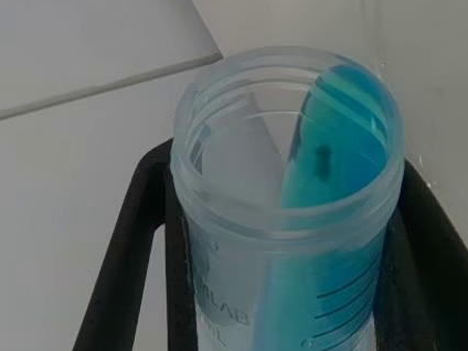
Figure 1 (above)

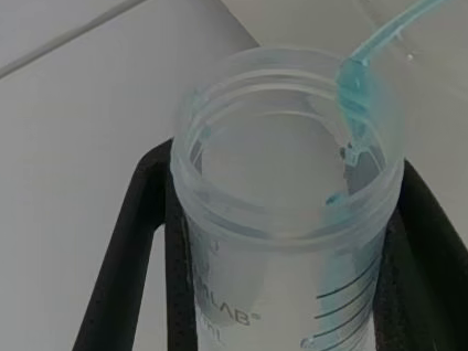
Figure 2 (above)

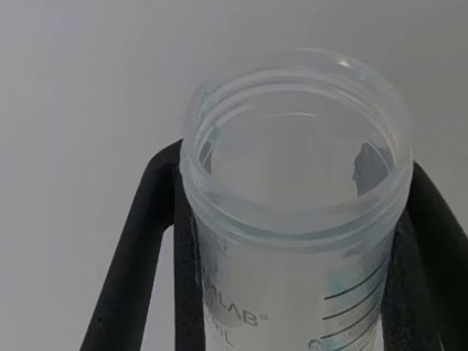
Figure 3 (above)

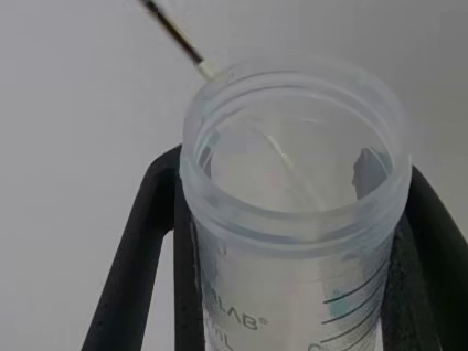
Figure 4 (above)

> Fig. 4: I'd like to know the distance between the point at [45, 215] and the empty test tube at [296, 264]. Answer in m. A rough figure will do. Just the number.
0.24
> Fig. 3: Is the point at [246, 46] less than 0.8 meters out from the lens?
yes
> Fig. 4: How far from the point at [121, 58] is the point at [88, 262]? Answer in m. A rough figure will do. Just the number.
0.11
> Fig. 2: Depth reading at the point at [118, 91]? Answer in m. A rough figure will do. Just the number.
0.40
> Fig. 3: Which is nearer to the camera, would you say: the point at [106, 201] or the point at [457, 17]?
point at [106, 201]
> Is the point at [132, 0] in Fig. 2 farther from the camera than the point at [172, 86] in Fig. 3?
yes
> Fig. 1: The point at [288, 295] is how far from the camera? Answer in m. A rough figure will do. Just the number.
0.11
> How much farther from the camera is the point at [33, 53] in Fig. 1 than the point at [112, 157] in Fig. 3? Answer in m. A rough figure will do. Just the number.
0.07
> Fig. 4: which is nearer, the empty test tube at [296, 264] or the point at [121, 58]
empty test tube at [296, 264]
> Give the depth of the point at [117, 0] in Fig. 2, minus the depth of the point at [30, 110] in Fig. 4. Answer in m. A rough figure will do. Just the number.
0.12
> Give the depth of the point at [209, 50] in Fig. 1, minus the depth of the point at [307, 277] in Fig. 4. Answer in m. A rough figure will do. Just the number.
0.34
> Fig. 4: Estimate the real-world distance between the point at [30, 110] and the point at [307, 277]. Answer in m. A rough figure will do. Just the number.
0.21
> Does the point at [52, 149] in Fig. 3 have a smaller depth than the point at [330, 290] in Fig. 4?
no
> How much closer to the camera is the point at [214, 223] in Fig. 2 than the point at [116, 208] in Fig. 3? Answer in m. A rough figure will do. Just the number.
0.23
